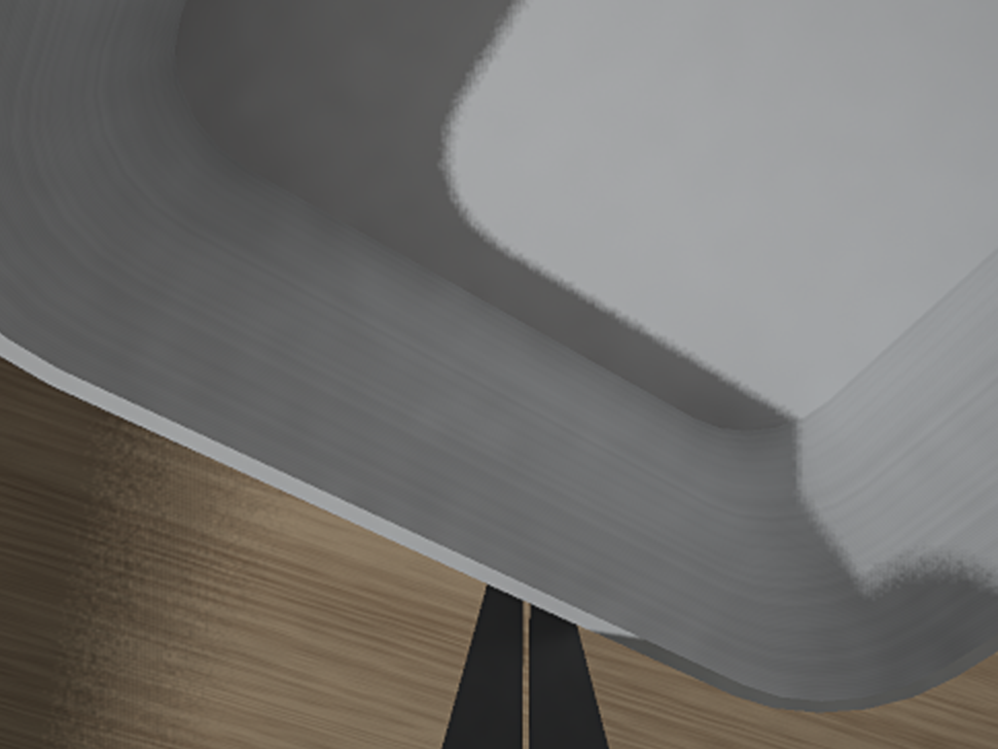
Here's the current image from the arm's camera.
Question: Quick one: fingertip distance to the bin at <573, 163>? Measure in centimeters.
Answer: around 6.8 centimetres

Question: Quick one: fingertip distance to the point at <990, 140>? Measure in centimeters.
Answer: around 11.1 centimetres

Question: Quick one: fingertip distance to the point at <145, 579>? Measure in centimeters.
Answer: around 14.0 centimetres

